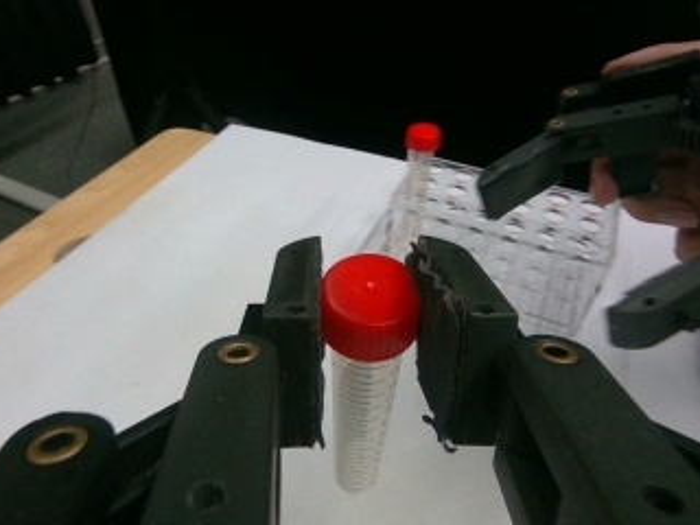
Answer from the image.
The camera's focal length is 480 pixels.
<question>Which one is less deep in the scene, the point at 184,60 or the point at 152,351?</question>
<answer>the point at 152,351</answer>
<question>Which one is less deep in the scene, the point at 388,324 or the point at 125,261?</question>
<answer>the point at 388,324</answer>
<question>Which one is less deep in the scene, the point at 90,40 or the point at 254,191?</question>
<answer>the point at 254,191</answer>
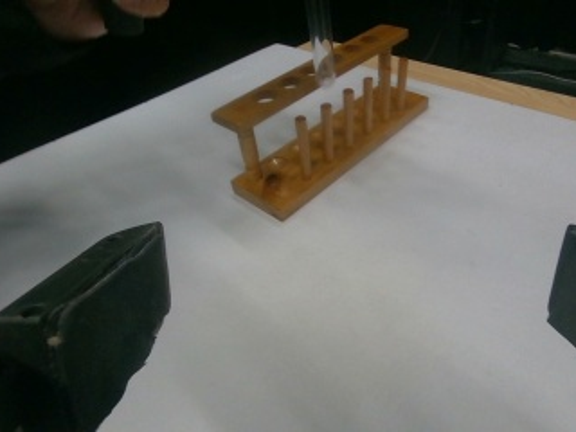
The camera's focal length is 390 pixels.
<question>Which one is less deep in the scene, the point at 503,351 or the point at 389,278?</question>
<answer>the point at 503,351</answer>
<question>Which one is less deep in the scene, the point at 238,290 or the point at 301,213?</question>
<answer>the point at 238,290</answer>
